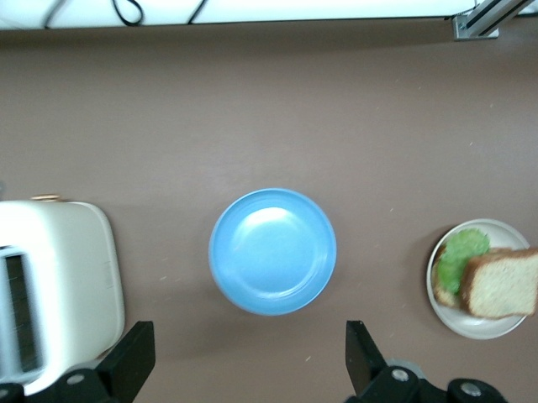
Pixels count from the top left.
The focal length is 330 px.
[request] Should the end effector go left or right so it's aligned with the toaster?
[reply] left
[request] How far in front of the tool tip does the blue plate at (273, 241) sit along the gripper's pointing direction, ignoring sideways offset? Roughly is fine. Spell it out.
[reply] fourteen inches
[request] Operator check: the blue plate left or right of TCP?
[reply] right
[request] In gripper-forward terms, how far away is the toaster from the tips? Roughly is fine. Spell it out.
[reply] seven inches
